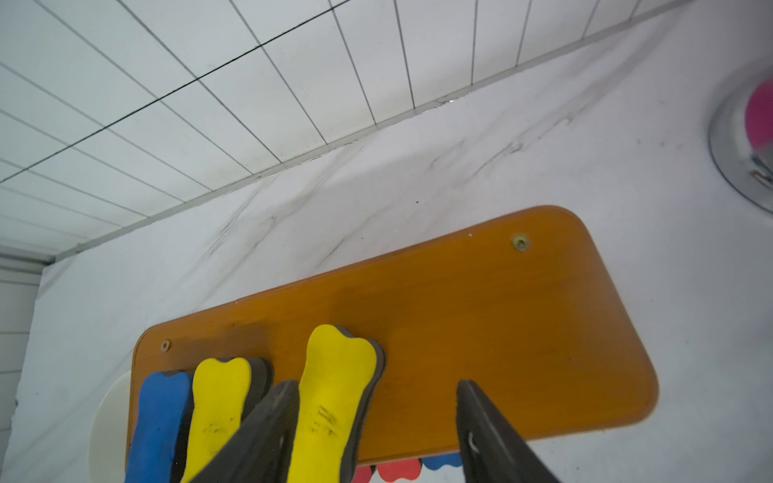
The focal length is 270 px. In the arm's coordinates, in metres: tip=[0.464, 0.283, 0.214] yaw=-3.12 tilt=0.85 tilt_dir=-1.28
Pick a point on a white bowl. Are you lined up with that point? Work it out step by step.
White bowl: pixel (106, 460)
Where the gripper would land, going straight down: (405, 380)
Gap right in the image ≈ -0.346 m
Gap up in the image ≈ -0.095 m
Image right, in the arm's axes = (cos(yaw), sin(yaw)) = (cos(-3.12), sin(-3.12)) = (-1.000, -0.022)
Image up, in the arm's axes = (-sin(yaw), cos(yaw)) = (0.022, -1.000)
Move = gap right * image right + gap up * image up = -0.346 * (-1.000, -0.022) + (-0.095) * (0.022, -1.000) = (0.344, 0.103) m
New position = tip + move = (0.464, 0.283) + (0.344, 0.103) = (0.808, 0.386) m
Length of the move = sqrt(0.344^2 + 0.103^2) = 0.359 m
Lined up (within 0.02 m)? 0.359 >= 0.02, so no
